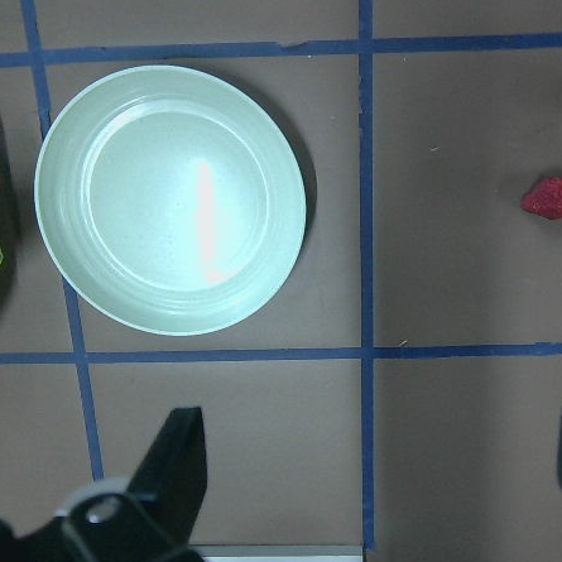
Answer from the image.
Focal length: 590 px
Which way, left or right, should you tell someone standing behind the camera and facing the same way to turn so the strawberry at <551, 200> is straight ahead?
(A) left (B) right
(B)
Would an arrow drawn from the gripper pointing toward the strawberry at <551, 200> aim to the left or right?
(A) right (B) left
(A)
